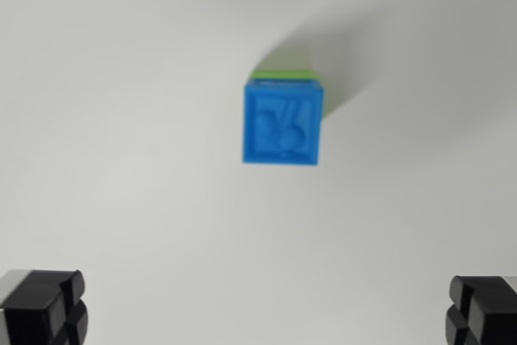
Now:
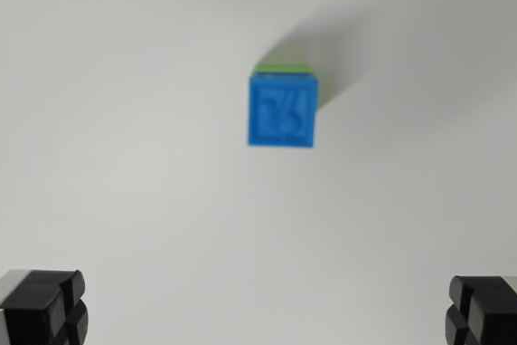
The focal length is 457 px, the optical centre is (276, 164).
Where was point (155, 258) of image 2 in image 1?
[143, 285]
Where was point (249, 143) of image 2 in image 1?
[245, 159]
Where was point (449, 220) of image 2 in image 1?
[468, 241]
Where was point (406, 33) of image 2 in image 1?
[420, 34]
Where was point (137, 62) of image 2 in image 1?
[120, 69]
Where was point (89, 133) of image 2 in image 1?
[67, 148]
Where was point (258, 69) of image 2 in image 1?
[254, 75]
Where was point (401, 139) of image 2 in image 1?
[415, 152]
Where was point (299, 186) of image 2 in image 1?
[301, 205]
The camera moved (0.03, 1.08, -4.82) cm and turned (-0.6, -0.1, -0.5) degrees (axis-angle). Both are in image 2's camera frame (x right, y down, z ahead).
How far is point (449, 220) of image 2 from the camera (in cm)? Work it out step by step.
In image 1: (468, 241)
Lens distortion: small
With the camera's turn undone = (468, 241) rotated by (0.6, 0.1, 0.5) degrees = (468, 238)
Disparity in x = 468 − 449 = 19 px
Pixels from centre = 468 − 276 = 192 px
Depth = (focal length × move right − pixels from centre × move ahead) ÷ disparity = (457 × 0.03 − 192 × (-4.82)) ÷ 19 = (13.71 − (-925.44)) ÷ 19 = 939.15 ÷ 19 = 49.4 cm
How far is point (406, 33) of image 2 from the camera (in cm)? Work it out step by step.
In image 1: (420, 34)
Lens distortion: small
With the camera's turn undone = (420, 34) rotated by (0.6, 0.1, 0.5) degrees = (422, 30)
Disparity in x = 422 − 406 = 16 px
Pixels from centre = 422 − 276 = 146 px
Depth = (focal length × move right − pixels from centre × move ahead) ÷ disparity = (457 × 0.03 − 146 × (-4.82)) ÷ 16 = (13.71 − (-703.72)) ÷ 16 = 717.43 ÷ 16 = 44.8 cm
